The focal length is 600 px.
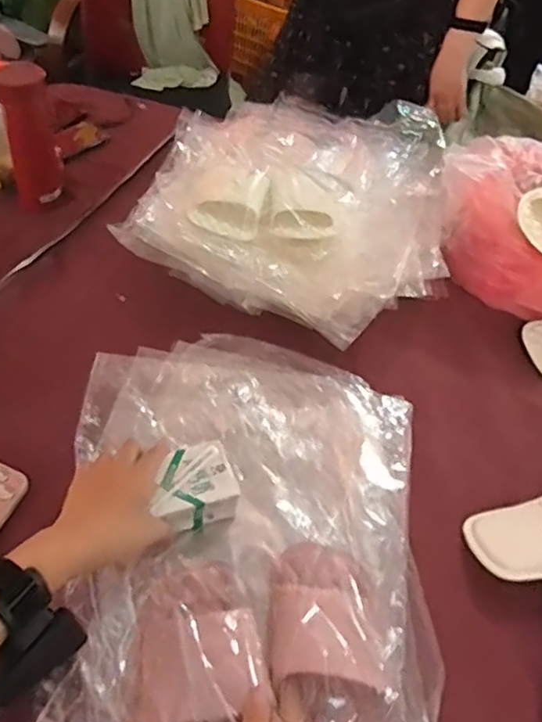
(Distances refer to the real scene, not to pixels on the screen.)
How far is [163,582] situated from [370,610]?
17.4 cm

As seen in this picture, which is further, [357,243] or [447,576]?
[357,243]

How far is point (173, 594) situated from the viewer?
53.2 centimetres

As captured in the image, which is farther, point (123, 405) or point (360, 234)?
point (360, 234)

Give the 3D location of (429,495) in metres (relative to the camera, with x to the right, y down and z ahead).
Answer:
(0.161, 0.132, 0.668)

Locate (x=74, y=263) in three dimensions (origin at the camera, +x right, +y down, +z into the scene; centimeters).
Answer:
(-26.4, -13.2, 78.2)

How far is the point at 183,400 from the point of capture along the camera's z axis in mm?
686

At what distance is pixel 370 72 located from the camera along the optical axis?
131.0 centimetres

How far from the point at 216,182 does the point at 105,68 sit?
1.05m

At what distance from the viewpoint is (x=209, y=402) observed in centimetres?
68.6

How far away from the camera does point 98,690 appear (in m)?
0.51

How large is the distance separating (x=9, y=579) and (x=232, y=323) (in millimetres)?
422

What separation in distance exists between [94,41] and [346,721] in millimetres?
1633

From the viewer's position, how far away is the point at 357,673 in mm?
500

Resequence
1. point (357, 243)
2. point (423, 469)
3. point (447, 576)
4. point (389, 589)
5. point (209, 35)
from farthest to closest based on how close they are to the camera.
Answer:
point (209, 35)
point (357, 243)
point (423, 469)
point (447, 576)
point (389, 589)

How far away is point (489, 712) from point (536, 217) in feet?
1.74

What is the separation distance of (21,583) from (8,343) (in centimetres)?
33.8

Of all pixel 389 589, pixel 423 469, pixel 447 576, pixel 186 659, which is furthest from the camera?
pixel 423 469

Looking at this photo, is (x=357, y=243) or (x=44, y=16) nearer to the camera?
(x=357, y=243)

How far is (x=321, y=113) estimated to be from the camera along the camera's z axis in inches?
40.48

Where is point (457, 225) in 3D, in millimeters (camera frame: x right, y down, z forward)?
(238, -178, 779)

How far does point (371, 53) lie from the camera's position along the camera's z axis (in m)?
1.27

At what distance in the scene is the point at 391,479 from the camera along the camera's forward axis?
627 millimetres
